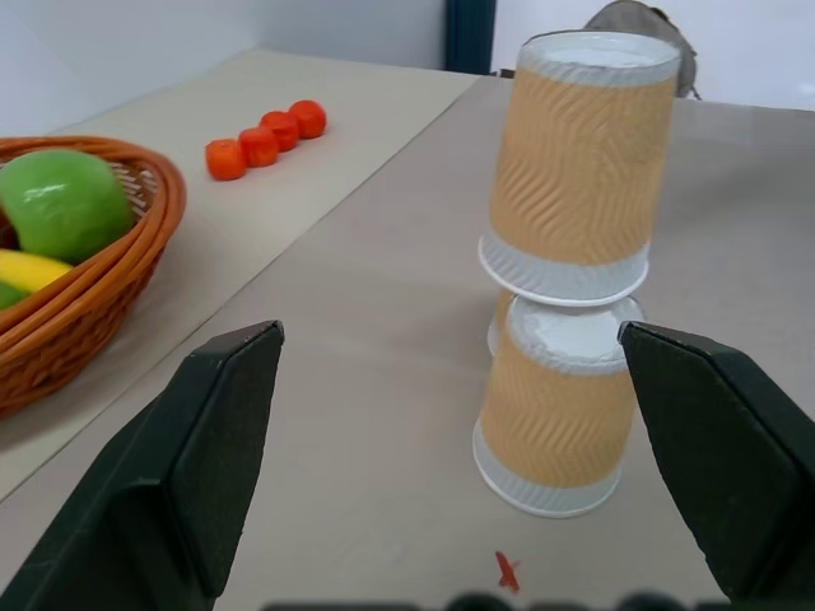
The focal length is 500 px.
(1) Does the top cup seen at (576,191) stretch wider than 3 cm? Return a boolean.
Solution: true
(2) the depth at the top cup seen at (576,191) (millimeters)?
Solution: 157 mm
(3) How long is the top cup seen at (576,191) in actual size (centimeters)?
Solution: 8.9 cm
